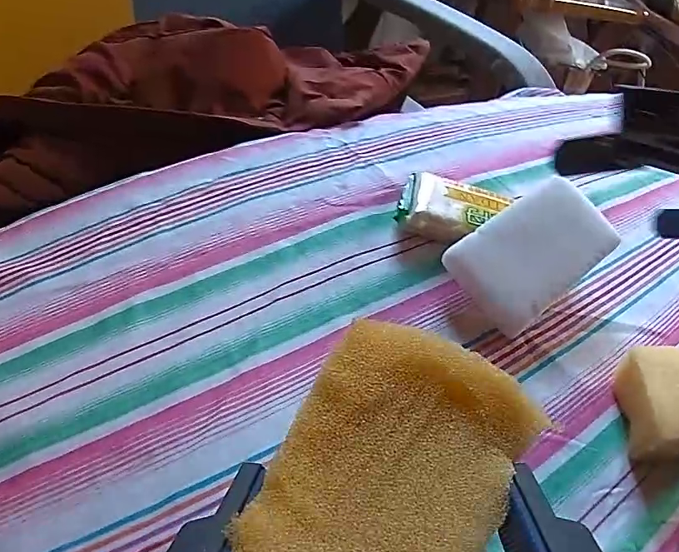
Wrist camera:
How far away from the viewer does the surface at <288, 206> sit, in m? Roughly 0.317 meters.
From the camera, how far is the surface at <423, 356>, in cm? Roughly 11.9 centimeters.
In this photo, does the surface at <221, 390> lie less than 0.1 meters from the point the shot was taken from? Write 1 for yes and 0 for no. 0
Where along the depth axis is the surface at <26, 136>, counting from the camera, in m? Roughly 0.366 meters.
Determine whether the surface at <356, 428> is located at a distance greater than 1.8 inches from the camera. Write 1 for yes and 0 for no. 1
